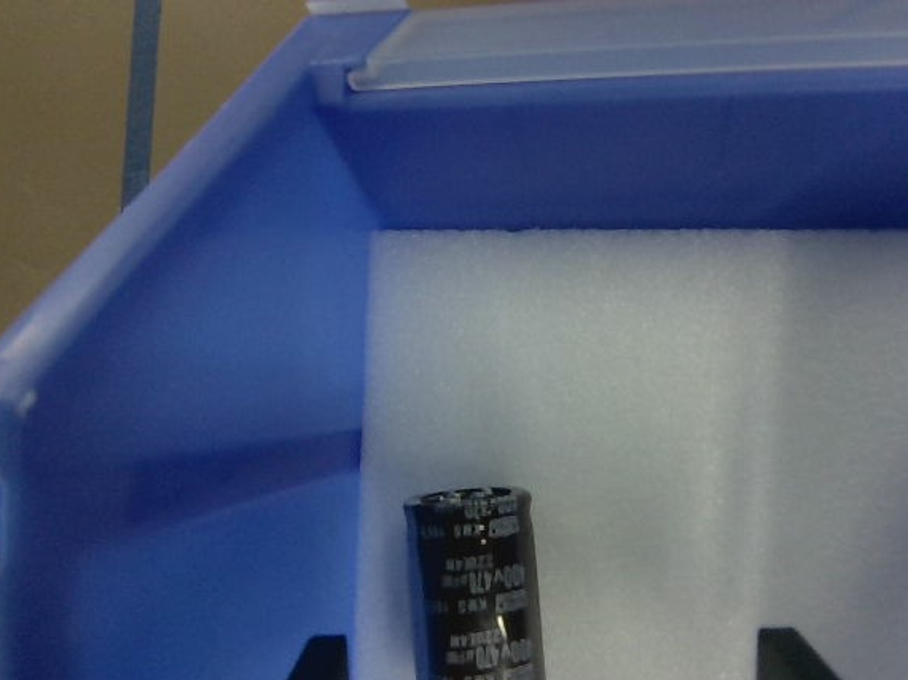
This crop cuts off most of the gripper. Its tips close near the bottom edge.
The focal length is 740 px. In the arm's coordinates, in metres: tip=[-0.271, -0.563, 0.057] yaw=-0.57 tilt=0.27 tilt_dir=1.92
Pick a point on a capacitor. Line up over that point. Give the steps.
Capacitor: pixel (477, 625)
Spot straight below the gripper: (573, 602)
Gap right in the picture ≈ -0.021 m
Gap up in the picture ≈ 0.001 m
Picture right, in the arm's axes = (cos(yaw), sin(yaw)) = (cos(-0.57), sin(-0.57)) = (0.842, -0.540)
Picture up, in the arm's axes = (-sin(yaw), cos(yaw)) = (0.540, 0.842)
Move = gap right * picture right + gap up * picture up = -0.021 * (0.842, -0.540) + 0.001 * (0.540, 0.842) = (-0.017, 0.012) m
New position = tip + move = (-0.271, -0.563) + (-0.017, 0.012) = (-0.288, -0.551) m
Distance to move = sqrt((-0.017)^2 + 0.012^2) = 0.021 m
Lined up before moving (within 0.02 m)? 0.021 >= 0.02, so no
